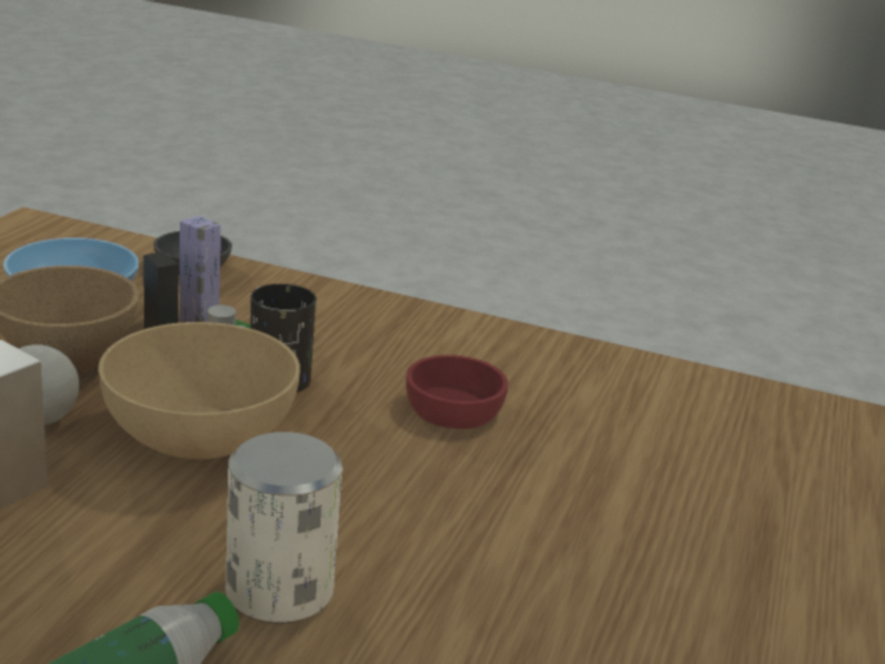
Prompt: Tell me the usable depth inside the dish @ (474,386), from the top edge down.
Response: ~2.7 centimeters.

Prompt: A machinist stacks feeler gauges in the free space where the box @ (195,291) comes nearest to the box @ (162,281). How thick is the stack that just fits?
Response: ~3.5 centimeters.

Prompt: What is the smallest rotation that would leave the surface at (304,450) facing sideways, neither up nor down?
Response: ~90 degrees.

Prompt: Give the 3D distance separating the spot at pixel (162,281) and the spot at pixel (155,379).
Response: ~11.0 centimeters.

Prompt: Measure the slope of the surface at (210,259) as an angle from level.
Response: ~90 degrees.

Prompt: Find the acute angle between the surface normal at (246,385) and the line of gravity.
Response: ~49 degrees.

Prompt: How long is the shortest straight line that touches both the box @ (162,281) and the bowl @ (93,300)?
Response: ~1.6 centimeters.

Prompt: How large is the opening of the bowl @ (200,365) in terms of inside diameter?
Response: ~15.4 centimeters.

